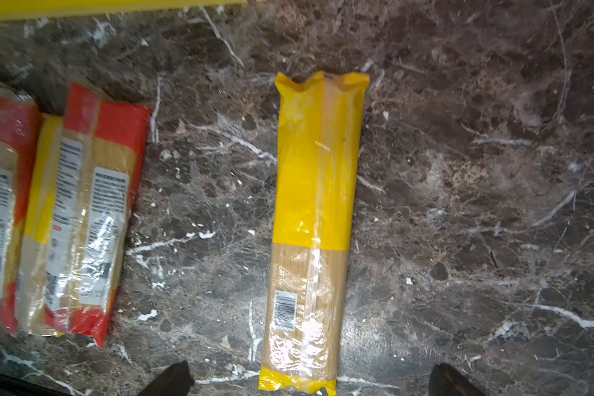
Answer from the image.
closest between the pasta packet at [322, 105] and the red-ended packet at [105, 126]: the pasta packet
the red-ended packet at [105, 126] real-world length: 10.4in
